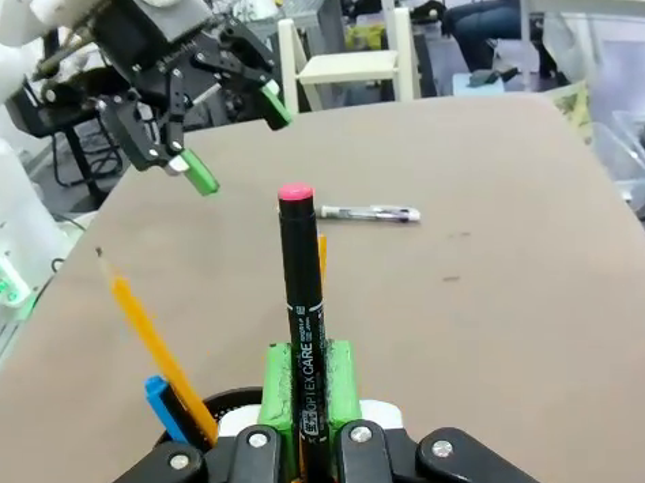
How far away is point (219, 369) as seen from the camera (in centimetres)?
34.3

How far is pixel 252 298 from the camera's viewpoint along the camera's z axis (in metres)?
0.397

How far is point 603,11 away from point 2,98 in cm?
165.5

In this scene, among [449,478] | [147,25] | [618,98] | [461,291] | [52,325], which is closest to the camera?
[449,478]

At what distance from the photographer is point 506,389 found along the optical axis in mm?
288

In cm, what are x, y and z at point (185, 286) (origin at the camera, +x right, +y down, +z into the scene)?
(-12.1, 3.9, 42.6)

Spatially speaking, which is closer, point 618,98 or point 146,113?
point 146,113

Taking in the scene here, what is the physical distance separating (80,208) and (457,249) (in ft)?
7.671

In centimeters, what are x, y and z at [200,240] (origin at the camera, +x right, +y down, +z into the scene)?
(-12.0, -0.2, 47.9)

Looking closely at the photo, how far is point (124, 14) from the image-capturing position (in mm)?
306

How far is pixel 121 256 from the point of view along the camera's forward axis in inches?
18.99

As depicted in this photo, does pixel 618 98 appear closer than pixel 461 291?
No

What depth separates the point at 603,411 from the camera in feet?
0.844

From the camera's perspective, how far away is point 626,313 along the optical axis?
31.2 centimetres

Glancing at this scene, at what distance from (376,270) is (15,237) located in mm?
548

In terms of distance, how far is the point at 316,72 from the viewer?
4.814ft

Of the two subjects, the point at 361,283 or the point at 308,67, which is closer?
the point at 361,283

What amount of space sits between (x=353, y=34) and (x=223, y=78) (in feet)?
10.471

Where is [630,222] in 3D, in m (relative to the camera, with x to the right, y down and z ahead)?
(0.279, -0.020, 0.386)

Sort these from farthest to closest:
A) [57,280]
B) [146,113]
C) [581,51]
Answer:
[581,51]
[57,280]
[146,113]

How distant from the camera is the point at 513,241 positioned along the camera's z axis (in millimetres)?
396

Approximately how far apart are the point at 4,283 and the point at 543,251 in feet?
2.358

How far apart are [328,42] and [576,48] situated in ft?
4.338
